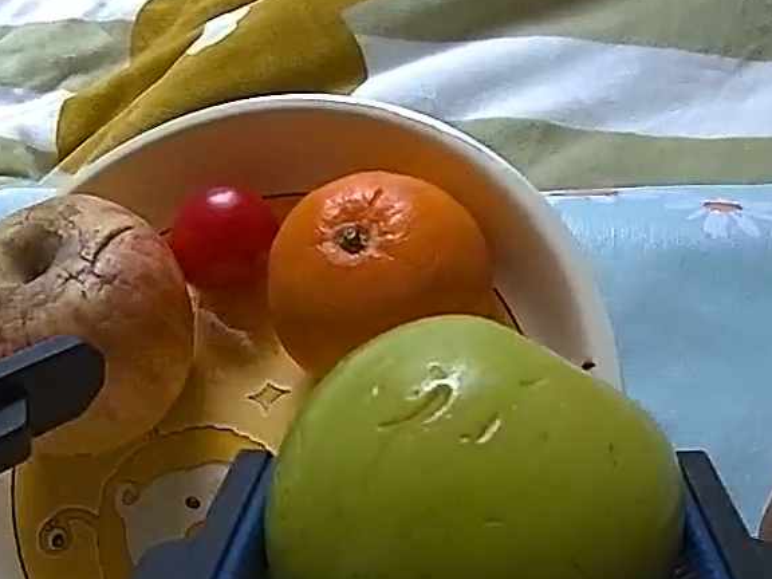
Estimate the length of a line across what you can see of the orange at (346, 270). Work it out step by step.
Real size ≈ 5.5 cm
Opposite edges: (269, 299), (477, 224)
Size in pixels = √((477 − 269)² + (299 − 224)²) = 221 px
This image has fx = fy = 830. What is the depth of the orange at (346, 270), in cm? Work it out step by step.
Depth = focal length × real size / size in pixels = 830 × 5.5 / 221 = 20.7 cm
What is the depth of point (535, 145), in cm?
48.9
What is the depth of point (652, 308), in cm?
22.9
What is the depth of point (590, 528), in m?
0.088
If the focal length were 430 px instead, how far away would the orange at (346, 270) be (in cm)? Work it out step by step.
Depth = focal length × real size / size in pixels = 430 × 5.5 / 221 = 10.7 cm
